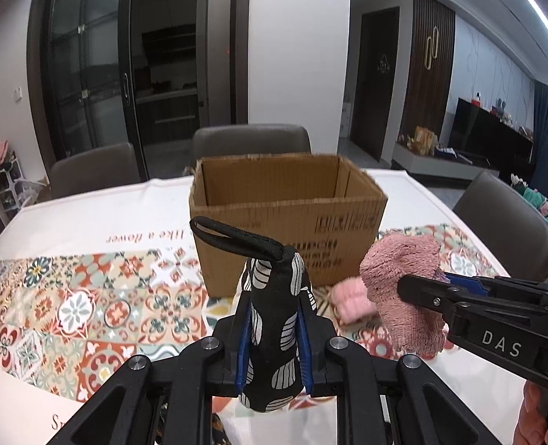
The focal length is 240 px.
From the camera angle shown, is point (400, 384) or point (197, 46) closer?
point (400, 384)

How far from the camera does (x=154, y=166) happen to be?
2.498 metres

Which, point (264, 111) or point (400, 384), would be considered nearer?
point (400, 384)

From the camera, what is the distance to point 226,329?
3.45 inches

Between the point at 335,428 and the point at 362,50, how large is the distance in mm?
3897

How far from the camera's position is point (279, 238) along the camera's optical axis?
0.891ft

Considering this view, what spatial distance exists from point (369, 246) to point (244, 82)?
1.257 m

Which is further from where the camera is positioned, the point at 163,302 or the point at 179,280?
the point at 179,280

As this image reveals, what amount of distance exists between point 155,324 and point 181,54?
11.991 feet

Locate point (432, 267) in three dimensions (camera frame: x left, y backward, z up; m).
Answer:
(-0.108, -0.137, -0.029)

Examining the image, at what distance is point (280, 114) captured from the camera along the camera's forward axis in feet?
4.441

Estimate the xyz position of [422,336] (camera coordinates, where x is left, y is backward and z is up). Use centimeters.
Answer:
(-10.3, -13.0, -7.7)

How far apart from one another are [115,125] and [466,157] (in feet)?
12.101

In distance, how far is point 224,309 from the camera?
1.026ft

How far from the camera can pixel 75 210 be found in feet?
1.681

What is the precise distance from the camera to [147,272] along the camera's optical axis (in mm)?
359

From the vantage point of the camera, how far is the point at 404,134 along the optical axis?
2.288 metres

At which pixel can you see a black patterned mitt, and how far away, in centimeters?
(276, 322), 9.1 centimeters
